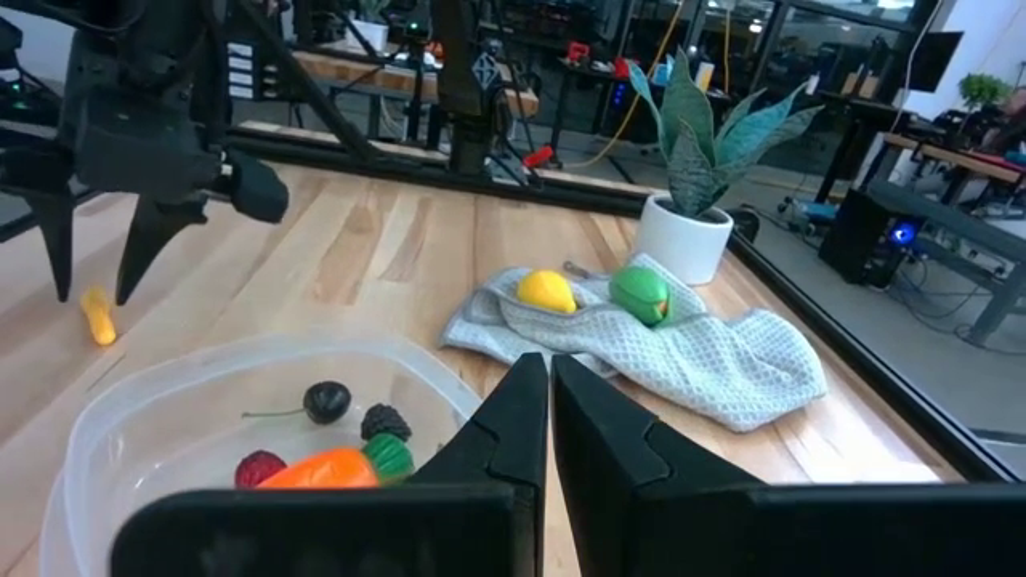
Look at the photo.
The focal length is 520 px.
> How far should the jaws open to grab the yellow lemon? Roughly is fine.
45 mm
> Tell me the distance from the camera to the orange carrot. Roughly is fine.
210 mm
